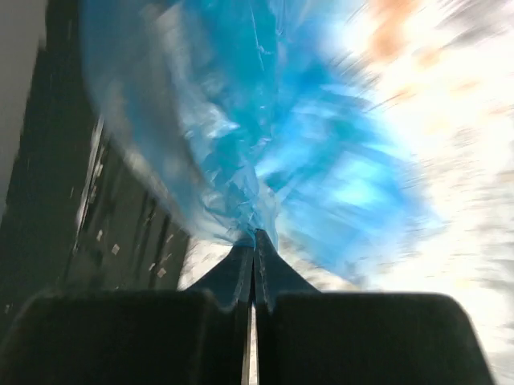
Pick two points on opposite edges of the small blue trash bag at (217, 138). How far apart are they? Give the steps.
True span ≈ 22.8 cm
Opposite edges: (112, 138), (393, 138)
Span in pixels = 393 − 112 = 281 px
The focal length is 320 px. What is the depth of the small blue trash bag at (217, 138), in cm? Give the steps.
Distance from the camera = focal length × true span / span in pixels = 320 × 22.8 / 281 = 26.0 cm
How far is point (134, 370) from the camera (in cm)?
2.9
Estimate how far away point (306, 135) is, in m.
0.254
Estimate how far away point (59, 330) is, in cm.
3.2
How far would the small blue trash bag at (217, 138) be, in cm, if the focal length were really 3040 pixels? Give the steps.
Distance from the camera = focal length × true span / span in pixels = 3040 × 22.8 / 281 = 246.7 cm
